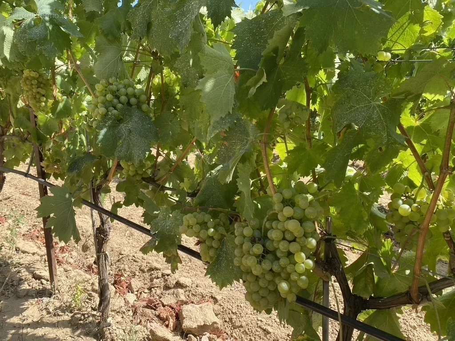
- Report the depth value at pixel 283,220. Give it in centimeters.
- Estimated at 107.6 centimeters.
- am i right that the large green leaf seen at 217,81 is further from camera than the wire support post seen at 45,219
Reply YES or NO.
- NO
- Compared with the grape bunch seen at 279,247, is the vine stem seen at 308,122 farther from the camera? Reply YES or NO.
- YES
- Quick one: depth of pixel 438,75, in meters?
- Approximately 1.054 meters.
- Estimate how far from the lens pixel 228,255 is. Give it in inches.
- I'd say 46.8 inches.
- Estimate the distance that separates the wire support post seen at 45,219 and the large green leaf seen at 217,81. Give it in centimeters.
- Looks like 164.0 centimeters.
